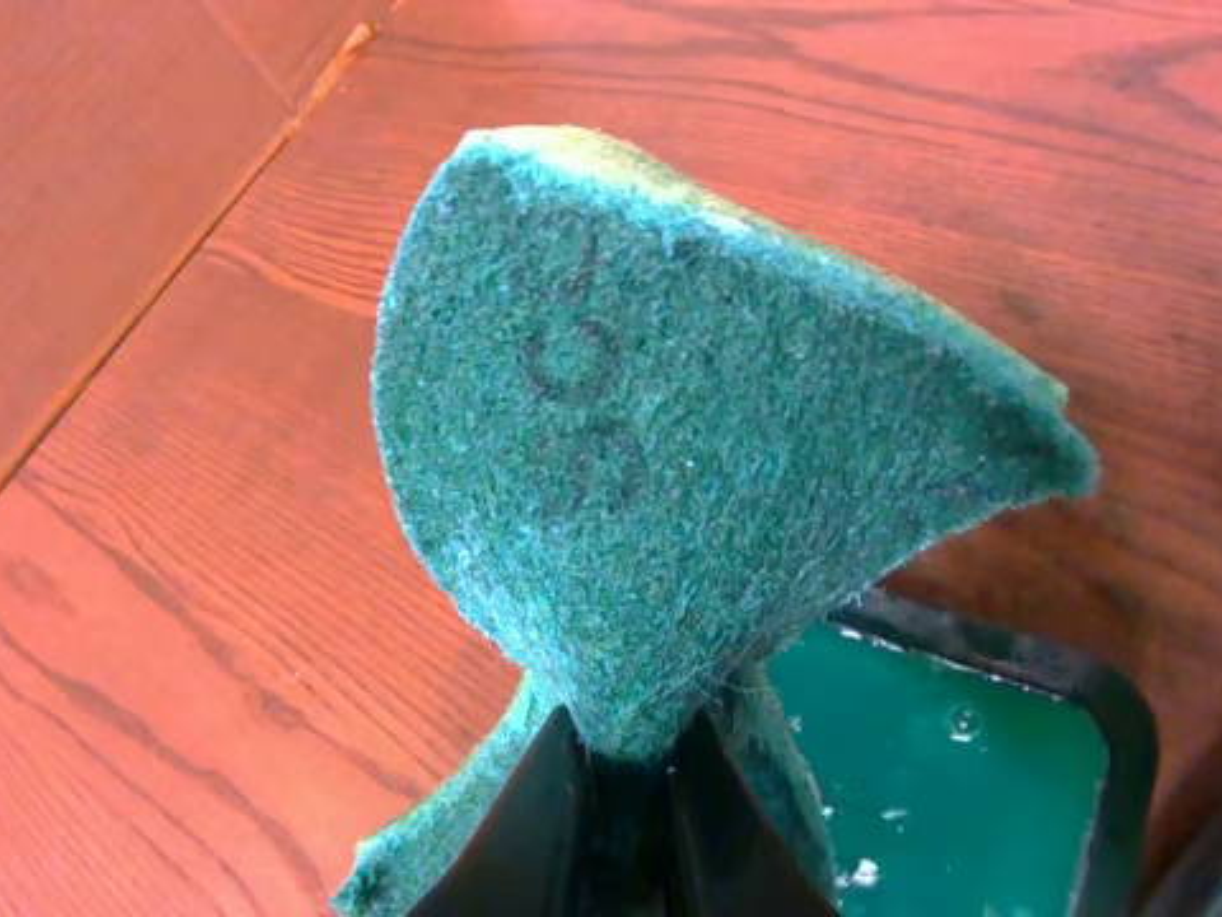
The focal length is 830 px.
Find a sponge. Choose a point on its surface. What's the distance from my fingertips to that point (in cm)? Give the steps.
Where the fingertips would meet: pixel (619, 753), depth: about 9.5 cm
Sponge: pixel (698, 419), depth: about 7.6 cm
Forward = object depth - fingertip depth = 7.6 - 9.5 = -1.9 cm
Right of the fingertips: about 0.8 cm
Down from the fingertips: about -3.8 cm
Straight-line distance = sqrt(forward^2 + right^2 + down^2) = sqrt((-1.9)^2 + 0.8^2 + (-3.8)^2) = 4.3 cm
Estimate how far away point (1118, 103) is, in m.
0.39
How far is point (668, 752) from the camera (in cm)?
8.4
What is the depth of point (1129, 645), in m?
0.28
